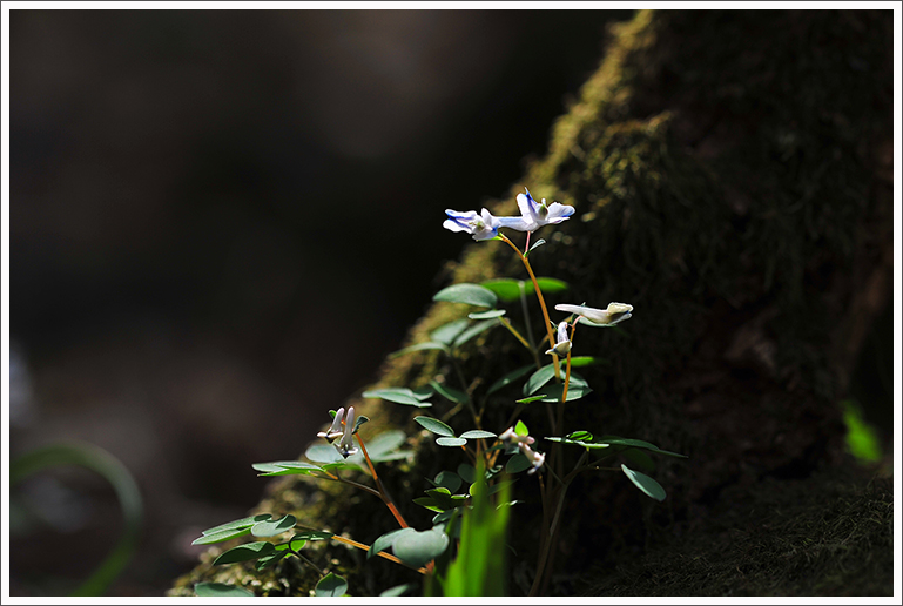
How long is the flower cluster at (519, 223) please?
approximately 33 millimeters

